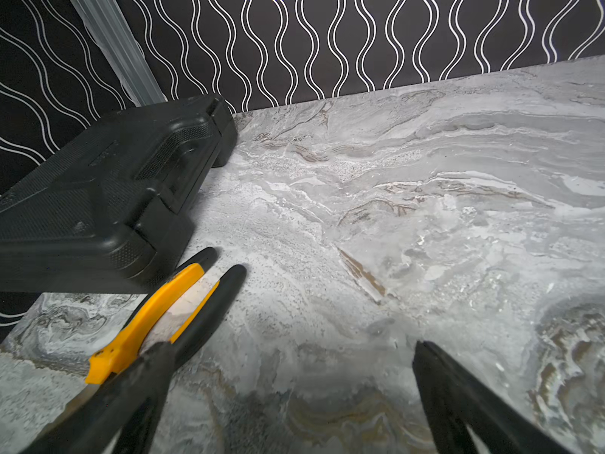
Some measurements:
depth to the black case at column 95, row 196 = 0.21 meters
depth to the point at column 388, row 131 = 0.30 meters
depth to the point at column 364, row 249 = 0.20 meters
